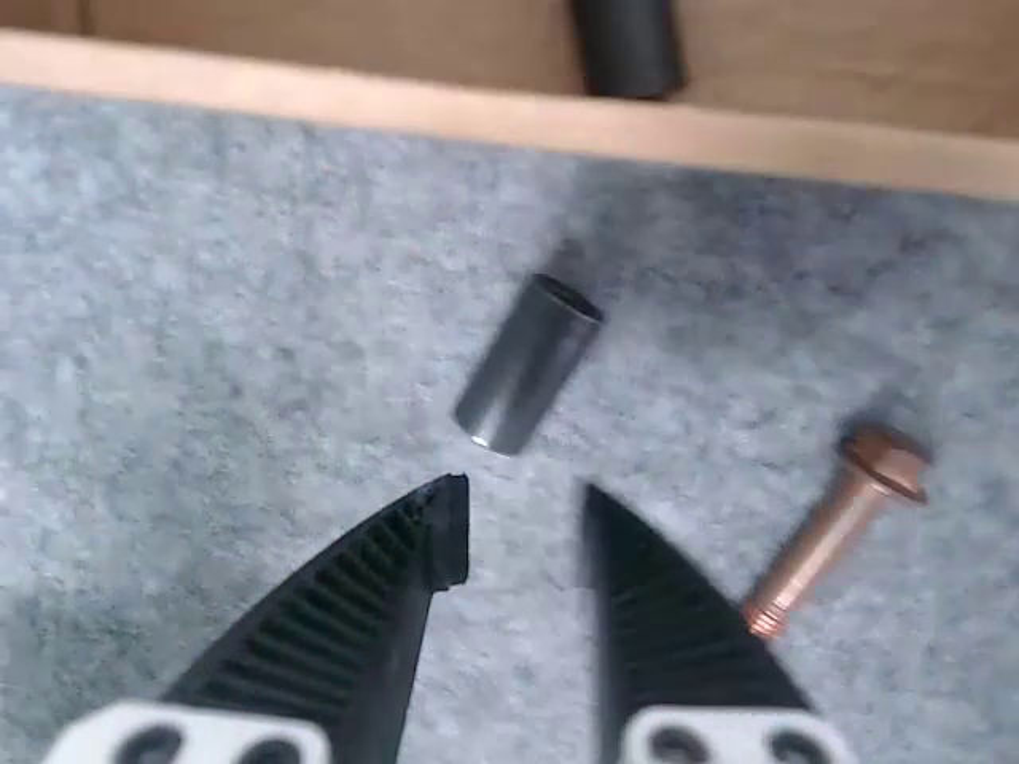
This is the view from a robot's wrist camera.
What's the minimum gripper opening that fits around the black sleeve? My estimate is 0.017 metres.
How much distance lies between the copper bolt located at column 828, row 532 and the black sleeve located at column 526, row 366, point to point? ~0.074 metres
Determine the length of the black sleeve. Around 0.037 metres long.
